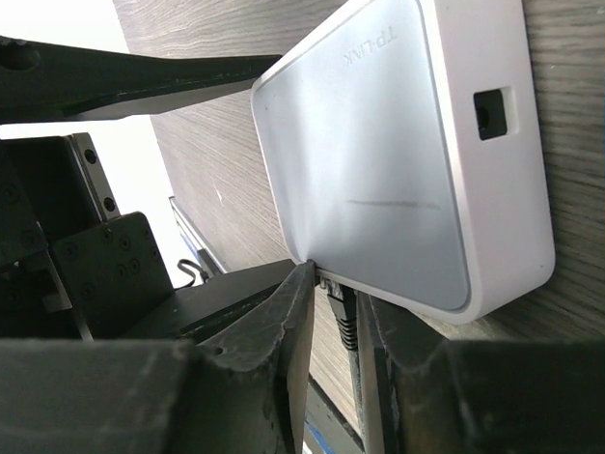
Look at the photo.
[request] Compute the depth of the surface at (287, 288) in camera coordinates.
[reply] 4.7 inches.
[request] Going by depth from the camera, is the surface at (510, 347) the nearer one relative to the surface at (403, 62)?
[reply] Yes.
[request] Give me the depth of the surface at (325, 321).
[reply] 9.3 inches.
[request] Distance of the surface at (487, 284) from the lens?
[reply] 2.9 inches.
